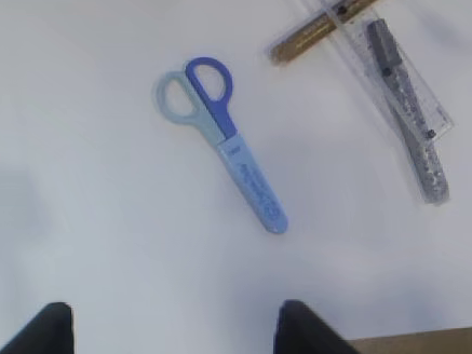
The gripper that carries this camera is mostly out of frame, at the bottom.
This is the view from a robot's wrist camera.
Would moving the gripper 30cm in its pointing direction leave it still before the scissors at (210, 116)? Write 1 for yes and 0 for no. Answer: 0
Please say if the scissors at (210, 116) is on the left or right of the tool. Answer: Right
